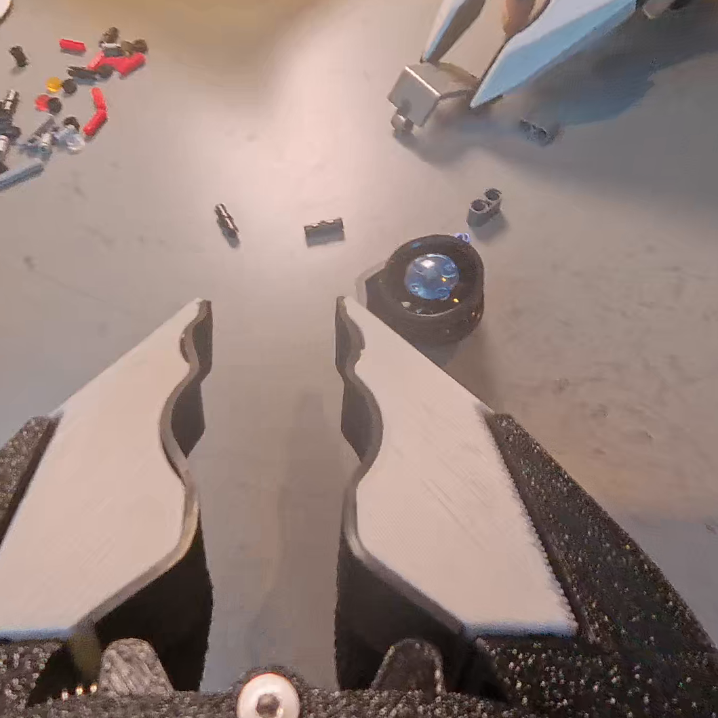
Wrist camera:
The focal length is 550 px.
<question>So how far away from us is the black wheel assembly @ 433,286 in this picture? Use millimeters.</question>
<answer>170</answer>
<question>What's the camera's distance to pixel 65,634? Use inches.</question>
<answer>2.3</answer>
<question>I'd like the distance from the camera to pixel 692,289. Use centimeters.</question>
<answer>21.3</answer>
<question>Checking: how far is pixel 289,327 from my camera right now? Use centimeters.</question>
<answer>20.3</answer>
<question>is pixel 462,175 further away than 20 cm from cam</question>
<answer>yes</answer>
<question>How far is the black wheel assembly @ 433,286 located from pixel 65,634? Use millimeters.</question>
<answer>136</answer>
